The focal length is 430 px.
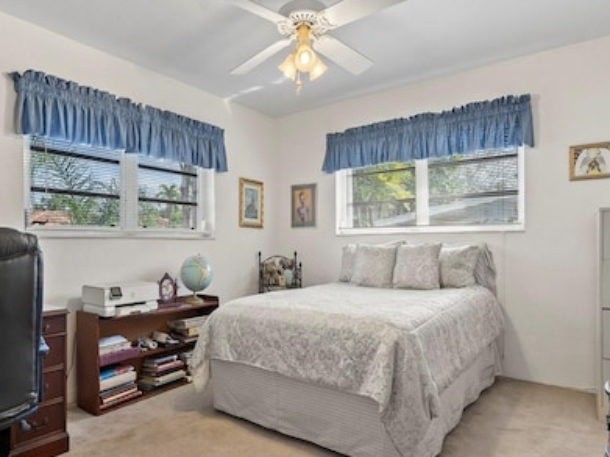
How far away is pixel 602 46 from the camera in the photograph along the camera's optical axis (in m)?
3.37

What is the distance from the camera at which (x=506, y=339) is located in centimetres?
367

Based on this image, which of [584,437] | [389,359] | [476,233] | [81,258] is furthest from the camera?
[476,233]

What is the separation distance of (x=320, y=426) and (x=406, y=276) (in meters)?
1.56

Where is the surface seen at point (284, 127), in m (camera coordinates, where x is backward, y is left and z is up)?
(-5.00, 0.26, 1.17)

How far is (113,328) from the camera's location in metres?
3.17

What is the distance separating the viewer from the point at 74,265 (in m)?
3.00

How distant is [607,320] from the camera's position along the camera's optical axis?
2.89 metres

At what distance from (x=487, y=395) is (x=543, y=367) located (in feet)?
2.10

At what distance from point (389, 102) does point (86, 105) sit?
2736 millimetres

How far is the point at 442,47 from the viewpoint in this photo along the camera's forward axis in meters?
3.36

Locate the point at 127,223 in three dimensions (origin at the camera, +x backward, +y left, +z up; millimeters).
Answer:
(-3433, 1484, 34)

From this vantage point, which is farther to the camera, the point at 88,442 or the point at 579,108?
the point at 579,108

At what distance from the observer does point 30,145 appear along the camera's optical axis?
9.34 ft

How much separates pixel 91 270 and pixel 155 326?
726mm

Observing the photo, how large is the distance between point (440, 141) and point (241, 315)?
242 cm

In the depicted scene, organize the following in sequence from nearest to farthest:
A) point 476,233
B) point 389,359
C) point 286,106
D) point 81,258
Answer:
point 389,359 < point 81,258 < point 476,233 < point 286,106

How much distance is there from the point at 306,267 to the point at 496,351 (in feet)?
6.65

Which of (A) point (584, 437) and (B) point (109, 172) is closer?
(A) point (584, 437)

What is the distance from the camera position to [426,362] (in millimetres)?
2105

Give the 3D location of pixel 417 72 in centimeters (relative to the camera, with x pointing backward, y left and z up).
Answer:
(-385, -96, 135)

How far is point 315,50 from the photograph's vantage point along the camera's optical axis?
268 centimetres

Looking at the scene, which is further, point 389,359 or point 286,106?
point 286,106
